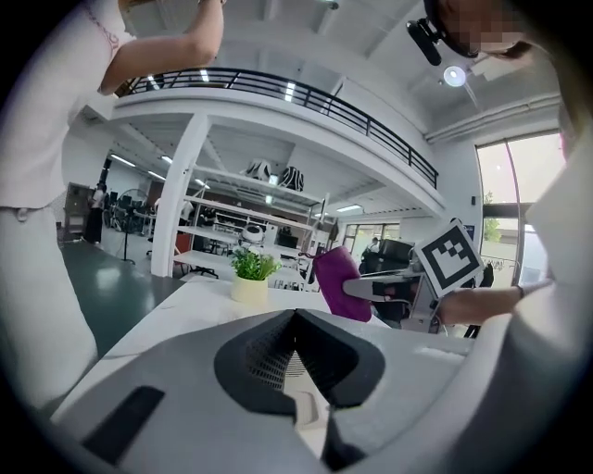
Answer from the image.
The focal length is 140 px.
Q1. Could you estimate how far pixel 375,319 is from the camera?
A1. 17.3 in.

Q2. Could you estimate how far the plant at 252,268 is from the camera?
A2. 16.7 in.

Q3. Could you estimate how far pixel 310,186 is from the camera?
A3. 157.9 in.

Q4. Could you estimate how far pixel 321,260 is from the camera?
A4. 9.5 in.

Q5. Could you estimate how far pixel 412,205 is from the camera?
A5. 123.6 in.

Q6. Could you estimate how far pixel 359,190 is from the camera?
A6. 127.7 in.

